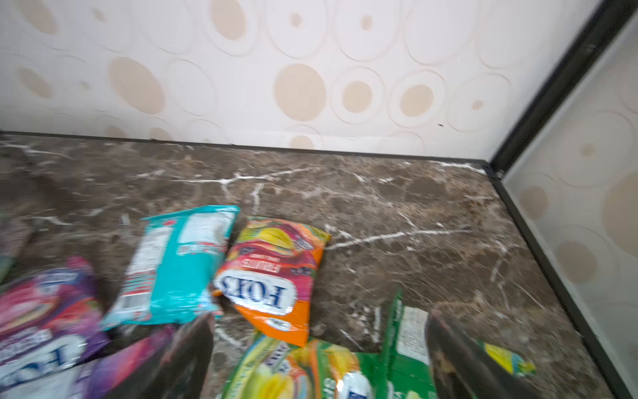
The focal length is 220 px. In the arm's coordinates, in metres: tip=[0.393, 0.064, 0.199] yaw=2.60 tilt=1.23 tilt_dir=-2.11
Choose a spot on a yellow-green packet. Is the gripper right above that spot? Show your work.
Yellow-green packet: at (311, 369)
Spot straight below the gripper: (317, 380)
Gap right in the image ~ -0.006 m
Gap up in the image ~ 0.008 m
Image right, in the arm's axes = (cos(yaw), sin(yaw)) = (cos(2.60), sin(2.60)) = (-0.857, 0.516)
Image up, in the arm's axes = (-sin(yaw), cos(yaw)) = (-0.516, -0.857)
Move = gap right * image right + gap up * image up = -0.006 * (-0.857, 0.516) + 0.008 * (-0.516, -0.857) = (0.001, -0.010) m
New position = tip + move = (0.393, 0.064) + (0.001, -0.010) = (0.394, 0.054) m
Length of the move = sqrt(0.001**2 + (-0.010)**2) = 0.010 m
Lined up (within 0.02 m)? 0.010 < 0.02, so yes
